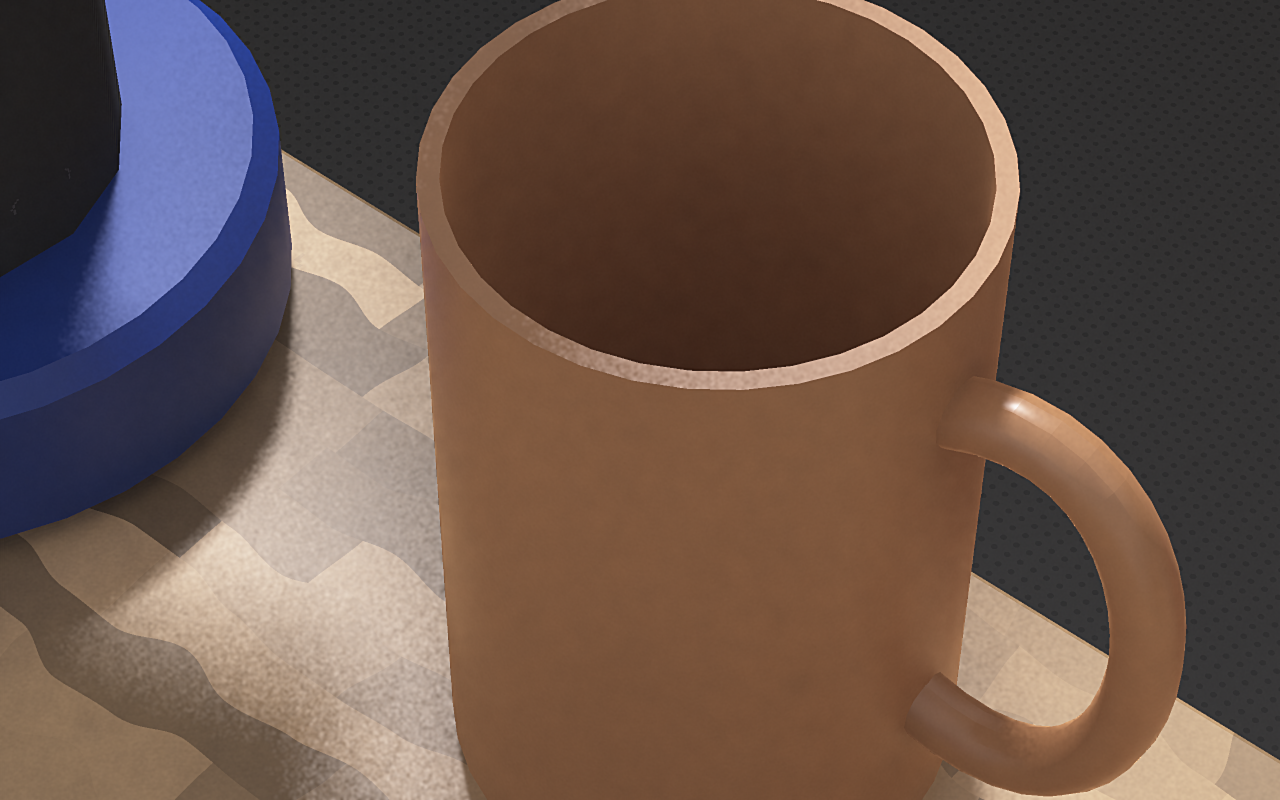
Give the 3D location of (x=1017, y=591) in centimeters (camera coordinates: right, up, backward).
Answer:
(20.2, -10.3, -167.5)

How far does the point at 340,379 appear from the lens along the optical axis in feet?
1.744

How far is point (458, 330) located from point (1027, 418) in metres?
0.073

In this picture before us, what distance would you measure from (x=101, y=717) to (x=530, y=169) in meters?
0.115

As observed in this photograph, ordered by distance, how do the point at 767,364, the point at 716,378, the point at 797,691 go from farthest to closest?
the point at 767,364, the point at 797,691, the point at 716,378

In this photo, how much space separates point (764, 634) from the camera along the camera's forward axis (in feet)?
1.361

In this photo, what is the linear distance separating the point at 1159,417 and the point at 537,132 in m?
1.359

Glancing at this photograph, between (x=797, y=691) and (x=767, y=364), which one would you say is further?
(x=767, y=364)

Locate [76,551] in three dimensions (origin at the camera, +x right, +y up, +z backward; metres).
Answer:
(-0.091, -0.025, -0.506)

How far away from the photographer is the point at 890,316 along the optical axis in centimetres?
46.0

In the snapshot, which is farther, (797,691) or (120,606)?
(120,606)

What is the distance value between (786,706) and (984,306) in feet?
0.220

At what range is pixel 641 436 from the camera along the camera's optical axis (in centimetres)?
38.7

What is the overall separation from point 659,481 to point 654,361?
0.093 meters

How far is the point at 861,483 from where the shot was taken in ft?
1.307

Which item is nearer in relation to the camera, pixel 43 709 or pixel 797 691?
pixel 797 691

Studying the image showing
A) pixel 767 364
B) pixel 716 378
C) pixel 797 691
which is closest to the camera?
pixel 716 378

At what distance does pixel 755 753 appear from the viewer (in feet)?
1.426

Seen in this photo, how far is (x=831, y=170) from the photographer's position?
0.448m

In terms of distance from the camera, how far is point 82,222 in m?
0.507

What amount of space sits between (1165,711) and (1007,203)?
72 millimetres

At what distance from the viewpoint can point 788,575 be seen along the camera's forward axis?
0.406 meters

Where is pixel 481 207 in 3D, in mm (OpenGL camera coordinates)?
(-22, 27, -433)
